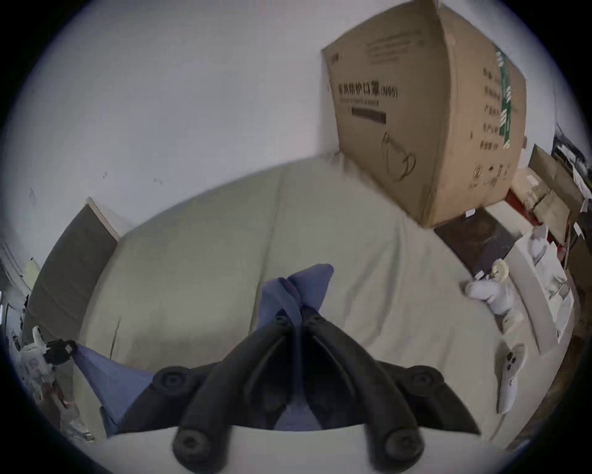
camera proximity point <362, 342> vs point <283, 151> ... Point <362, 342>
viewer distance to point <397, 193> ... 426 millimeters
point <440, 158> z-depth ... 233 millimeters
point <365, 102> camera distance ... 401 millimeters
